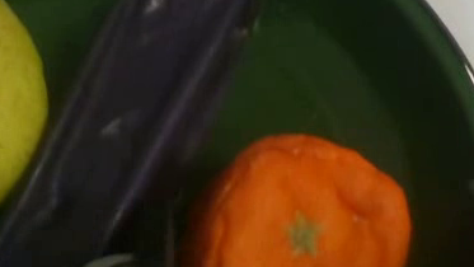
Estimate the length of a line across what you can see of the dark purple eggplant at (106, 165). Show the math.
Real size ≈ 3.1 cm
Edges: (50, 136), (153, 189)
Size in the image = sqrt((153 - 50)^2 + (189 - 136)^2) = 116 px
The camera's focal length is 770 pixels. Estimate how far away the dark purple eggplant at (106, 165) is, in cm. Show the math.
Depth = focal length * real size / size in the image = 770 * 3.1 / 116 = 20.6 cm
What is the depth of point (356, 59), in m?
0.247
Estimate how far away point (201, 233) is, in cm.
20.2
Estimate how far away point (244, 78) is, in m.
0.247
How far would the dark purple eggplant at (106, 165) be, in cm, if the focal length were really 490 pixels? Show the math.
Depth = focal length * real size / size in the image = 490 * 3.1 / 116 = 13.1 cm
